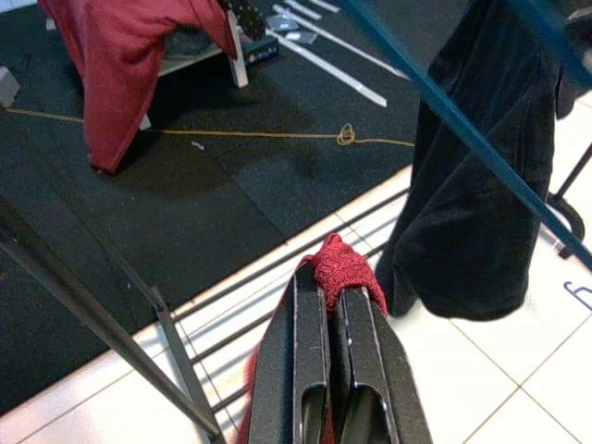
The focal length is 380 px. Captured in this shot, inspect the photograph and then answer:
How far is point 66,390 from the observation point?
2.783 feet

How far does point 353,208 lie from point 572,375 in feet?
2.209

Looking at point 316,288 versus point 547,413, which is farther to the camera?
point 547,413

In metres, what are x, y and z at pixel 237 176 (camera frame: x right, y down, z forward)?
(-0.195, -0.147, 1.223)

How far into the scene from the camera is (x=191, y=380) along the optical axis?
73.2 centimetres

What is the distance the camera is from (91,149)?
47.92 inches

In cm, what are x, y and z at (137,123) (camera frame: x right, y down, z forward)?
(-51.4, -31.4, 120.2)

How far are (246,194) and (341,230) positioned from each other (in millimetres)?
318

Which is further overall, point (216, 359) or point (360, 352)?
point (216, 359)

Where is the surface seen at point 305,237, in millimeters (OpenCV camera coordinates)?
(24, 46, 1077)

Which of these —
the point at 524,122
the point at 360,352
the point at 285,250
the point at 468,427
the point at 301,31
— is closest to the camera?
the point at 360,352

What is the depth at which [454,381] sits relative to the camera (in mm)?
851

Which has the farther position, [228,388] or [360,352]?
[228,388]

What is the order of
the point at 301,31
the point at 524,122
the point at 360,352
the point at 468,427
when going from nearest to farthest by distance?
the point at 360,352 → the point at 524,122 → the point at 468,427 → the point at 301,31

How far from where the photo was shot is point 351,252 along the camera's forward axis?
94mm

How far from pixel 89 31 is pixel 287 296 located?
1.264 metres

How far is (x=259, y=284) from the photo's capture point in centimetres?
99.6

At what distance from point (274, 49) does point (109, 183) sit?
896 millimetres

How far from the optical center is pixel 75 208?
1.801 ft

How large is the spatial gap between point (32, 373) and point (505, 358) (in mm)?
1115

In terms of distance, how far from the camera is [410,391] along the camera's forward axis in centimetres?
6.9

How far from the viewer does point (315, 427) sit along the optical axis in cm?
6.5

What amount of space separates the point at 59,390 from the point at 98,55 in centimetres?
89.9
